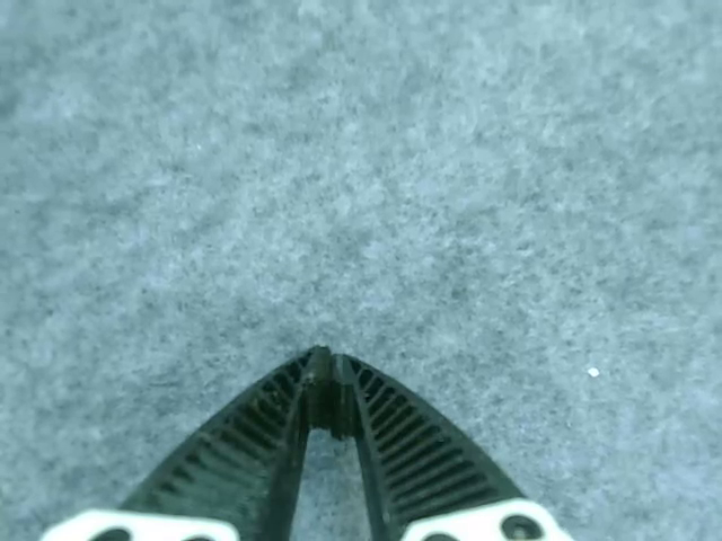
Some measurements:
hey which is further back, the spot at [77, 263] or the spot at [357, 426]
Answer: spot at [77, 263]
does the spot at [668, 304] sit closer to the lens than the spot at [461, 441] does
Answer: no
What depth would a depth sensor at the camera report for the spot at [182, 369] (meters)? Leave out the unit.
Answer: 0.130
